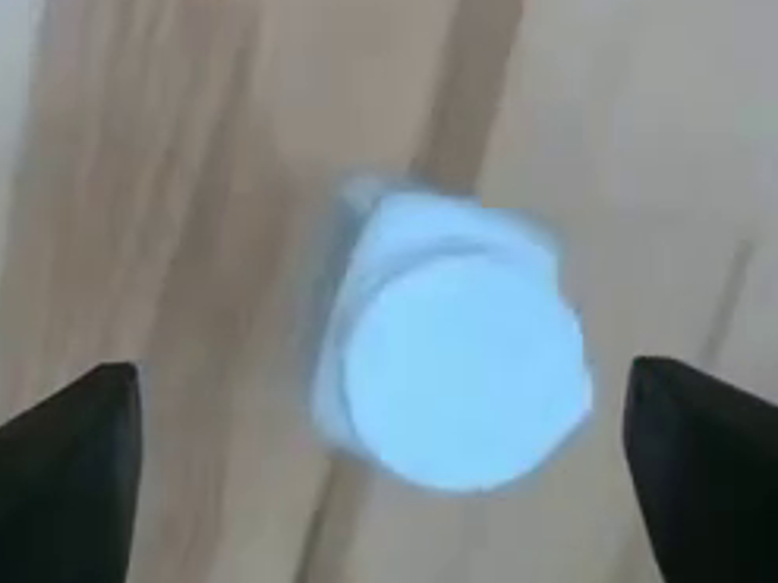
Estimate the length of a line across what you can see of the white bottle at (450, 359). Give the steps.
Actual size ≈ 4.7 cm
Opposite edges: (420, 486), (486, 210)
Size in the image = sqrt((486 - 420)^2 + (486 - 210)^2) = 284 px
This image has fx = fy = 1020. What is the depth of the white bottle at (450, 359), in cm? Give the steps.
Distance from the camera = focal length * actual size / size in the image = 1020 * 4.7 / 284 = 16.9 cm
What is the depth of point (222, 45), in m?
0.237
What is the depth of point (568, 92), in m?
0.246
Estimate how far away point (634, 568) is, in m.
0.265
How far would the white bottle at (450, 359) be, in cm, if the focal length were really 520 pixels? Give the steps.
Distance from the camera = focal length * actual size / size in the image = 520 * 4.7 / 284 = 8.6 cm
